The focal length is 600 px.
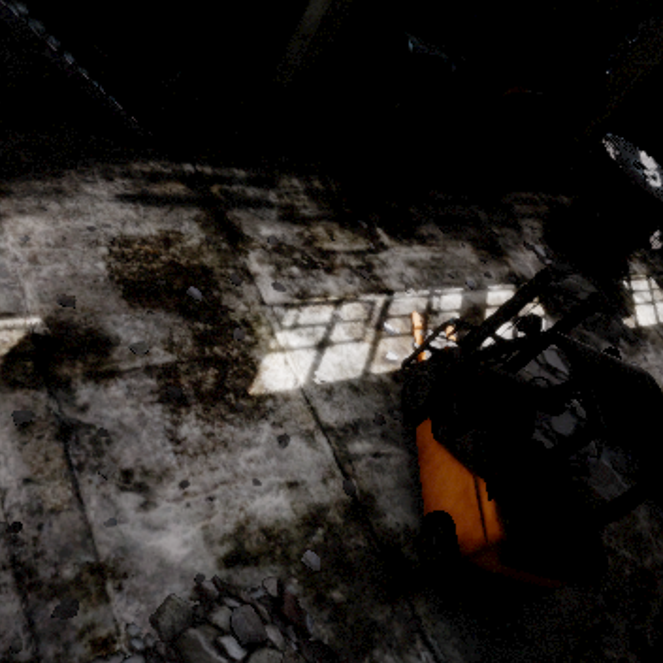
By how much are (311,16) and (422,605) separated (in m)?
8.44

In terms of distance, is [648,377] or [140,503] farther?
[648,377]

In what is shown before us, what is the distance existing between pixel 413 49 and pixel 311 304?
14.6 feet

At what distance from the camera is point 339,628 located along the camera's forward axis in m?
5.36

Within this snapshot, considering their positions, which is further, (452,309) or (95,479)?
(452,309)

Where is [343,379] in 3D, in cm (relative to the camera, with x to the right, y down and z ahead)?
(13, 58, 728)

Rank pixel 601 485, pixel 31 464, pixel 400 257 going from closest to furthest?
1. pixel 31 464
2. pixel 601 485
3. pixel 400 257

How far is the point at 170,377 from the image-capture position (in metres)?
6.02

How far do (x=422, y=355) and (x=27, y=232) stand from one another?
511 centimetres

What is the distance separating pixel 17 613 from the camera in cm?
413

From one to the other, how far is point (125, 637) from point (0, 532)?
1.24 m

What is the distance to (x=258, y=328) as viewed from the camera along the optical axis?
23.2 feet

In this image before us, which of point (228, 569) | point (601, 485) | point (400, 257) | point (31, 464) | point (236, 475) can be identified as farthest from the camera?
point (400, 257)

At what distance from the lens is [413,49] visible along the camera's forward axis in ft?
30.7

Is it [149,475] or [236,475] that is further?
[236,475]

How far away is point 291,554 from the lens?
5535mm

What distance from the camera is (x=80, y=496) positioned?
15.9 ft

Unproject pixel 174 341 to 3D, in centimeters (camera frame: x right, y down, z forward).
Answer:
(-169, 11, 631)

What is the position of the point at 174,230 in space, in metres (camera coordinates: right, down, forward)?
(-1.96, -1.25, 7.34)

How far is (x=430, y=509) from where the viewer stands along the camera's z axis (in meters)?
6.32

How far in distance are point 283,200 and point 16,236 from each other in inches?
155

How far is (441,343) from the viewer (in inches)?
343

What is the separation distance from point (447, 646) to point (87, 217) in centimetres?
590
